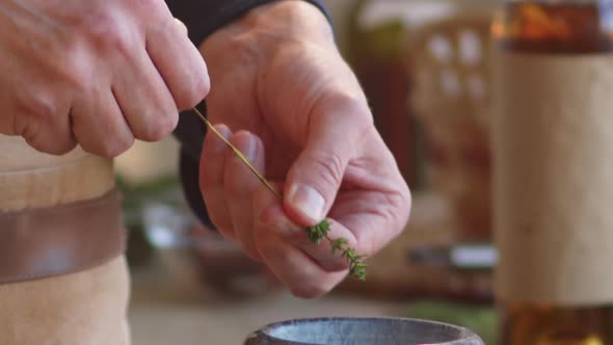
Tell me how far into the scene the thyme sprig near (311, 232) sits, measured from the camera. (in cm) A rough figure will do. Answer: 92 cm
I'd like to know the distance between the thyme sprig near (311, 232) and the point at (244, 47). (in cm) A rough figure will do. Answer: 18 cm
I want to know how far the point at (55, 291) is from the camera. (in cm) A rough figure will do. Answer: 96 cm
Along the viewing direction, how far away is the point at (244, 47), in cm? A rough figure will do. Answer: 106 cm
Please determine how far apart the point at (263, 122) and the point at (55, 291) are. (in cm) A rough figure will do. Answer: 17 cm
